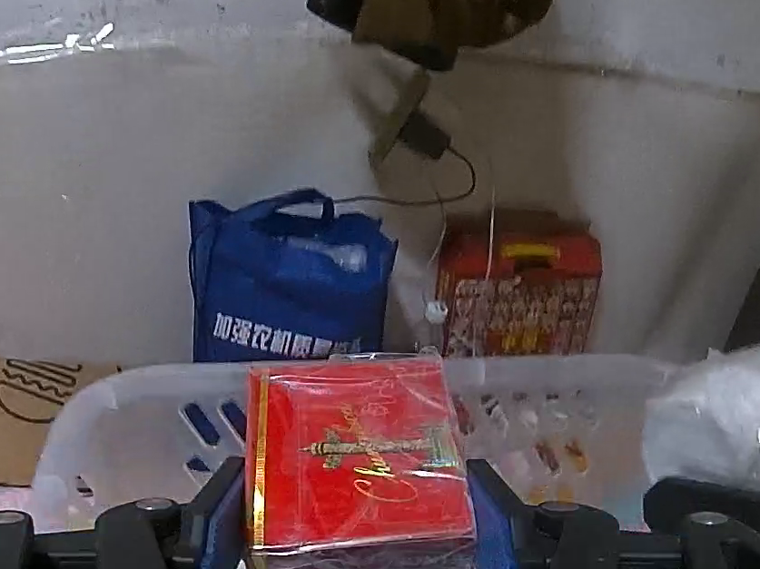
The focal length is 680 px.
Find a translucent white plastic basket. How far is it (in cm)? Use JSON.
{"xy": [559, 424], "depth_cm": 30.7}
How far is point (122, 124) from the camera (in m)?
0.81
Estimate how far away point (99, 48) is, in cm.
76.5
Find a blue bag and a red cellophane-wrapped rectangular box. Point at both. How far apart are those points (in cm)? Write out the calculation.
Blue bag: at (281, 285), depth ≈ 80.8 cm
Red cellophane-wrapped rectangular box: at (352, 469), depth ≈ 14.0 cm
Difference in the image plane ≈ 11.2 cm
Depth difference = 80.8 - 14.0 = 66.8 cm
Straight-line distance = sqrt(difference in the image plane^2 + depth difference^2) = sqrt(11.2^2 + 66.8^2) = 67.7 cm
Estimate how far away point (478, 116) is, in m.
0.93
